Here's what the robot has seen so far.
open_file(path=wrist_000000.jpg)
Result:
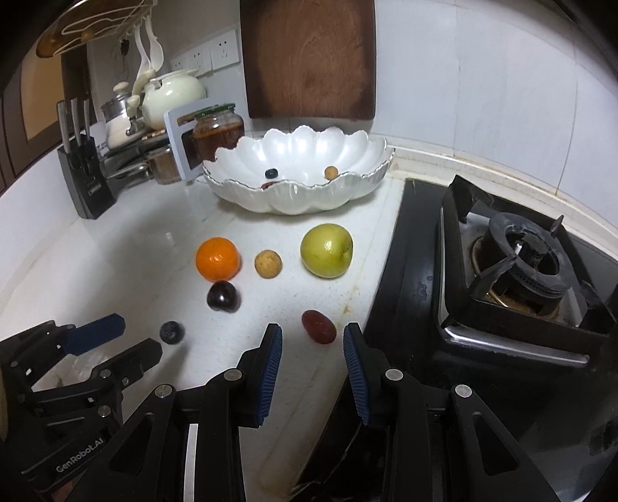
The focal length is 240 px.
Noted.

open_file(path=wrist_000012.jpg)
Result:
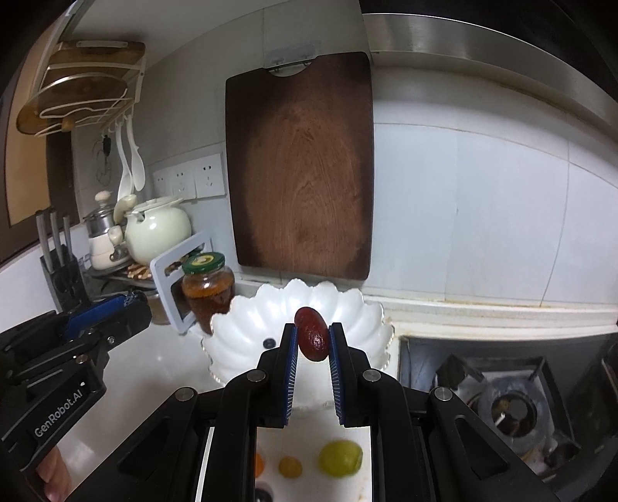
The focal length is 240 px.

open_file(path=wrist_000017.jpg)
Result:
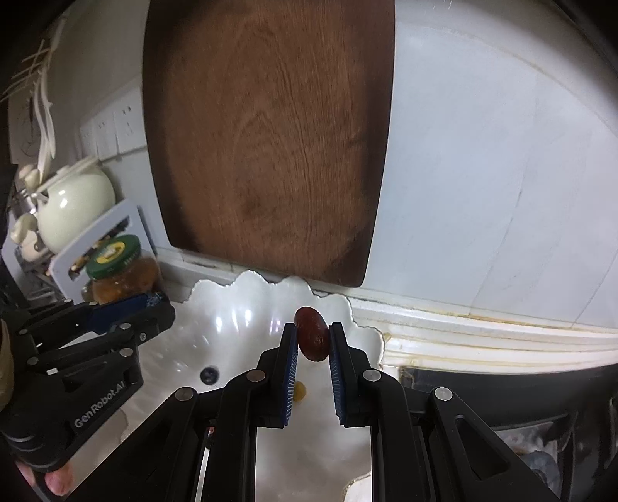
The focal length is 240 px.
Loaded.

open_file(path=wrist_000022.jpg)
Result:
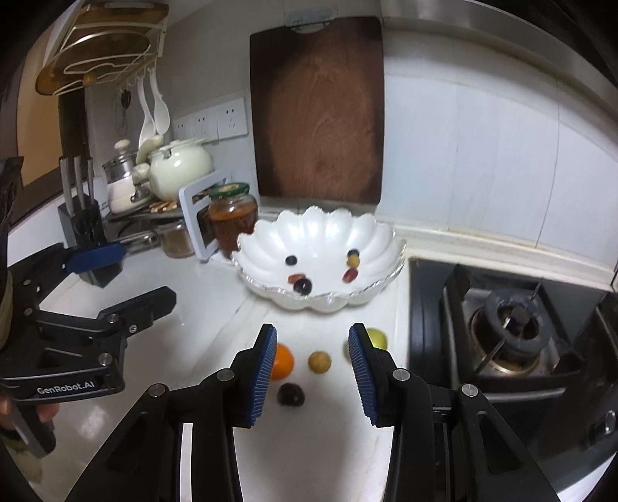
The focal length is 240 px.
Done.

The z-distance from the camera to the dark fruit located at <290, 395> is 22cm.
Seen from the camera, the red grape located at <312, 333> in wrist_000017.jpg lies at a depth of 12cm.
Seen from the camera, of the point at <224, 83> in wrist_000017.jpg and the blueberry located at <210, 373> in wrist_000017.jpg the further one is the blueberry located at <210, 373> in wrist_000017.jpg.
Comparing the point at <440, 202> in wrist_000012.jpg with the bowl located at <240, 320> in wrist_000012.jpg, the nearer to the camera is the point at <440, 202> in wrist_000012.jpg.
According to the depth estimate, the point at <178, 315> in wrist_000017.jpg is 26cm from the camera.
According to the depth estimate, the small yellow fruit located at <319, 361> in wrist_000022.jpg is 25cm from the camera.
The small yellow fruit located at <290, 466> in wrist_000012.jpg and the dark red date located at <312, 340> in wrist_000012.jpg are 20cm apart.
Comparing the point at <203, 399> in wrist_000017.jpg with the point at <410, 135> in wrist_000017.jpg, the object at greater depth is the point at <410, 135> in wrist_000017.jpg.
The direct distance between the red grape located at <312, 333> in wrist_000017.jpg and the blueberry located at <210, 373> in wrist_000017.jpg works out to 19cm.
